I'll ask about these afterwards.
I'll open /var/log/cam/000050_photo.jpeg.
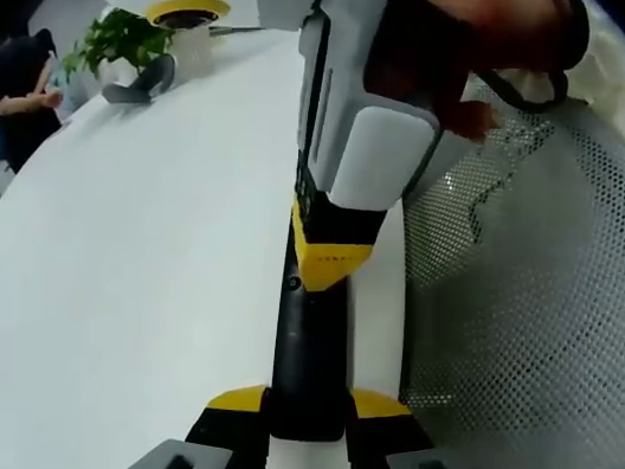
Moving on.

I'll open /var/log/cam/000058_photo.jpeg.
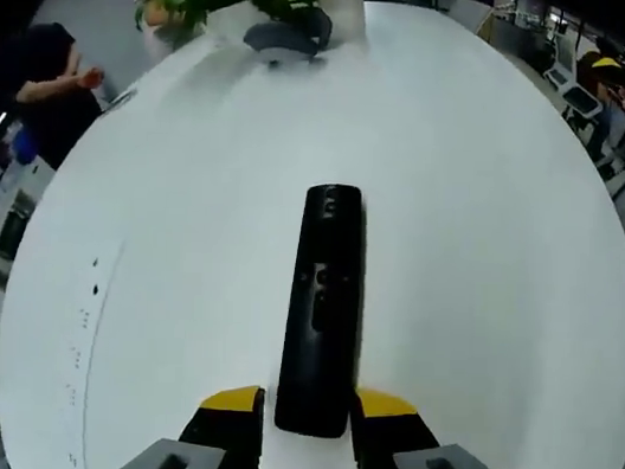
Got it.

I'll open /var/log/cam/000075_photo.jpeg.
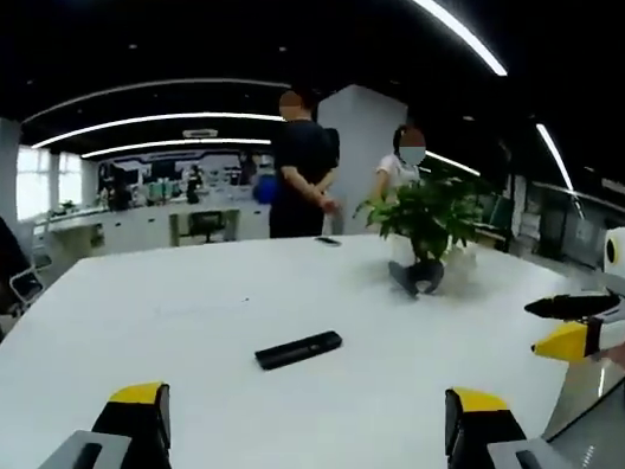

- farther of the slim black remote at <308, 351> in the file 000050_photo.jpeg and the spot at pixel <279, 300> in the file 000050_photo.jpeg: The spot at pixel <279, 300> in the file 000050_photo.jpeg.
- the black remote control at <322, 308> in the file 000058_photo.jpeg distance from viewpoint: 13.0cm.
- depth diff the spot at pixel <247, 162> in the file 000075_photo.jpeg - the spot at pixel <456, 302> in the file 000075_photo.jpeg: 332.8cm.
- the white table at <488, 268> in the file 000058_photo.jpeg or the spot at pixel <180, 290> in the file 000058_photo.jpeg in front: The white table at <488, 268> in the file 000058_photo.jpeg.
